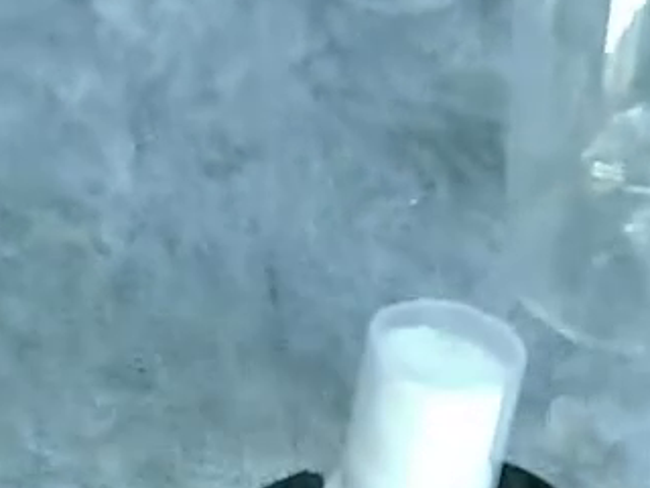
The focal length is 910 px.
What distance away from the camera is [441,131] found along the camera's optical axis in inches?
4.57

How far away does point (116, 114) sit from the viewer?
4.86 inches

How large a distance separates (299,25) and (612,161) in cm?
4.2

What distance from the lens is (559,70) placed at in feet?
0.360

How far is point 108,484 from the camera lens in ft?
0.503

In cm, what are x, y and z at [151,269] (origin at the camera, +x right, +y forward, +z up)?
(-2.5, 13.3, -0.4)

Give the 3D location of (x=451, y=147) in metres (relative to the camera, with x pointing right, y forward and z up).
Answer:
(0.016, 0.117, 0.012)

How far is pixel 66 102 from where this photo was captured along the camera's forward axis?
124mm

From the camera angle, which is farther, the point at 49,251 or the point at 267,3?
the point at 49,251

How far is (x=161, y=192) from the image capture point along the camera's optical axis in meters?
0.127

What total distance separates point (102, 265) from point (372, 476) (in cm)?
5.1

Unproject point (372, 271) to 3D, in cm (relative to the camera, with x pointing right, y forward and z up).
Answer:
(0.7, 12.7, -0.4)

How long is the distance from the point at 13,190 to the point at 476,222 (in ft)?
0.208

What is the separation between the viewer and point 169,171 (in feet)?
0.412

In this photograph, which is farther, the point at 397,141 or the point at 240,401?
the point at 240,401

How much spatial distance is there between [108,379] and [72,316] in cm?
1.2

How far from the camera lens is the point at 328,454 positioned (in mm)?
143

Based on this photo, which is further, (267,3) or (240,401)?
(240,401)

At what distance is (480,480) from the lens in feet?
0.359

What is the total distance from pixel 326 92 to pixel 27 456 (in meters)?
0.081
